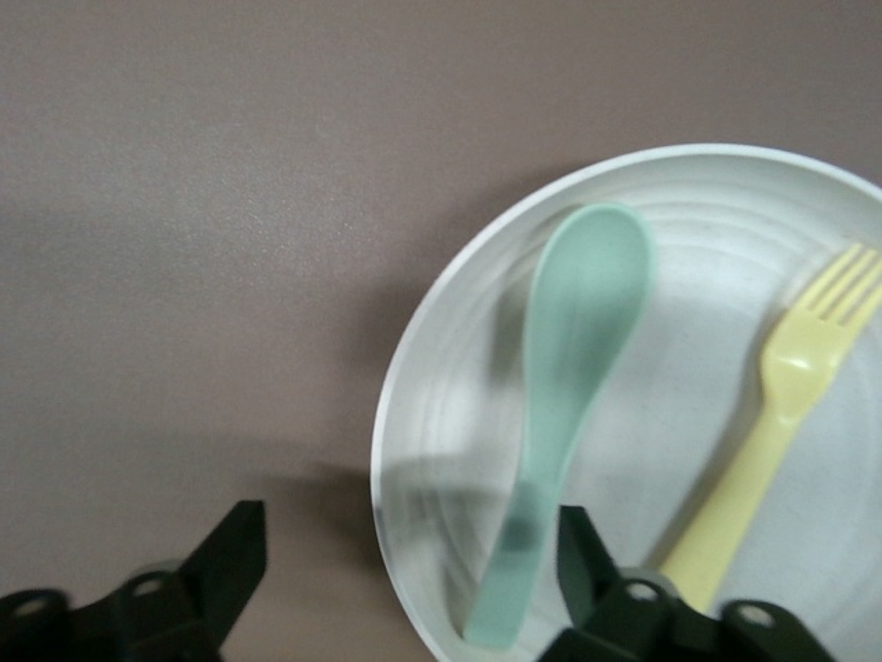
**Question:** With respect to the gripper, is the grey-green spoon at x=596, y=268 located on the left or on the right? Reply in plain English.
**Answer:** Measured against the claw, the grey-green spoon at x=596, y=268 lies right.

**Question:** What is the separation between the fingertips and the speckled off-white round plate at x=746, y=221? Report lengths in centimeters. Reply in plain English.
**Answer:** The separation between the fingertips and the speckled off-white round plate at x=746, y=221 measures 15.0 cm.

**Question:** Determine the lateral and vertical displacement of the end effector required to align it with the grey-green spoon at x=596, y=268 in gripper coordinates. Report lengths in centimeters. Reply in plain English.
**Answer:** To line the gripper up with the grey-green spoon at x=596, y=268 in its own frame, it should move 5.8 cm to the right and 8.3 cm up.

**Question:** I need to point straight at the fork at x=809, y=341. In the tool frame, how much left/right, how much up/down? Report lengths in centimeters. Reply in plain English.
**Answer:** The alignment correction needed for the fork at x=809, y=341 in the gripper frame is 13.2 cm to the right and 5.9 cm up.

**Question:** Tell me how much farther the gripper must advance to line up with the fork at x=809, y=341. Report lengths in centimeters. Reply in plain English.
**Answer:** The remaining forward travel before the fingers are even with the fork at x=809, y=341 is 1.9 cm.

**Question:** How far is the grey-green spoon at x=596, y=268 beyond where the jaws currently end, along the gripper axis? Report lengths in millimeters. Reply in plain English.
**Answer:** The grey-green spoon at x=596, y=268 lies ahead of the gripper tips, along the gripper axis, by 12 mm.

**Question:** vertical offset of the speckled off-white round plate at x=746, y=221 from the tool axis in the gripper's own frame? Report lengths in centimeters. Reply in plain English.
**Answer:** The gripper's vertical error to the speckled off-white round plate at x=746, y=221, expressed in its own frame, is 9.9 cm up.

